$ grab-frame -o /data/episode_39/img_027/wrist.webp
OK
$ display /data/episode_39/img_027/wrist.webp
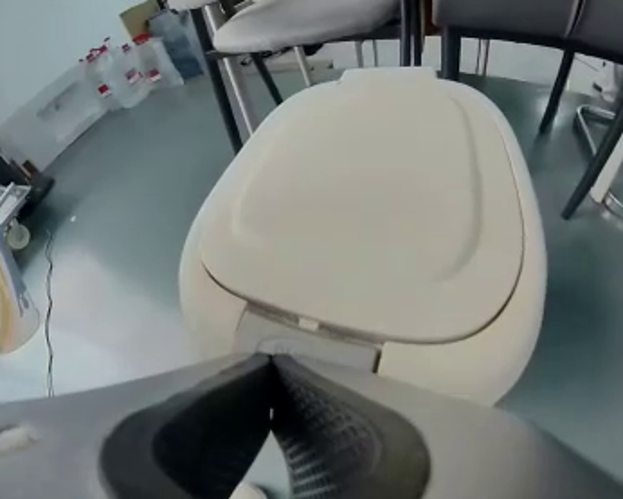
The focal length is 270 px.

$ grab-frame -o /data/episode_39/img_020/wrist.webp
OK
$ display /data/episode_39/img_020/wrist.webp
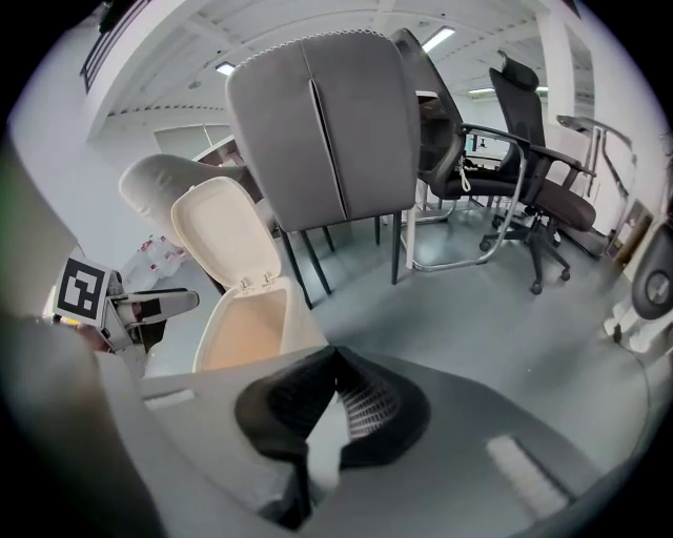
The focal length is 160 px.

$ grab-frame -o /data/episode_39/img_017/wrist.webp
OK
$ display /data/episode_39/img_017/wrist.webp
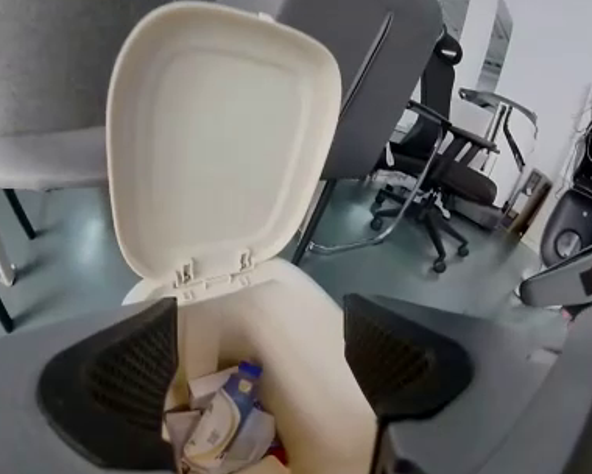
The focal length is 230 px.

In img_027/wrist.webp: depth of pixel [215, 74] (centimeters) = 56.3
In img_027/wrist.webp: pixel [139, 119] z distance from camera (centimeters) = 147.4
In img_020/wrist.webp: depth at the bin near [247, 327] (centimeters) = 37.6
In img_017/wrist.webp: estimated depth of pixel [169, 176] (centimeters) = 16.0
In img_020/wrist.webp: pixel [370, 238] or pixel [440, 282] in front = pixel [440, 282]
